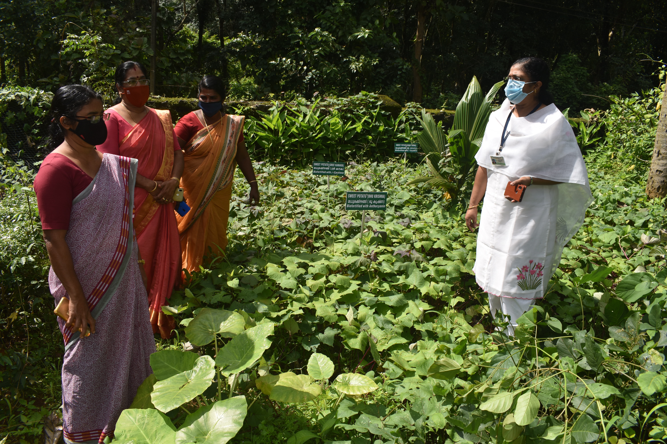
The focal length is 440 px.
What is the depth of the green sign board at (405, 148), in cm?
515.6
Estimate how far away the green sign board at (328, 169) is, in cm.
409.8
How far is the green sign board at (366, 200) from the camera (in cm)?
316.6
